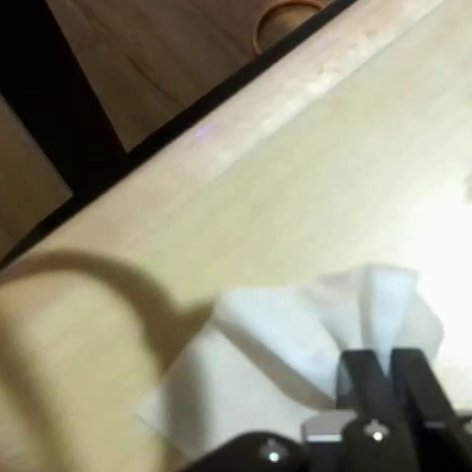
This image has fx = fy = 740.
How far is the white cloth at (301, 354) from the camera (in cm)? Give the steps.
Real size: about 7.2 cm
Endpoints: (151, 393), (441, 319)
Size in the image = sqrt((441 - 151)^2 + (393 - 319)^2) = 299 px
Distance from the camera = focal length * real size / size in the image = 740 * 7.2 / 299 = 17.8 cm
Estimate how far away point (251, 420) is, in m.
0.18
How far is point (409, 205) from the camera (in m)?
0.19
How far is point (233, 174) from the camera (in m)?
0.20
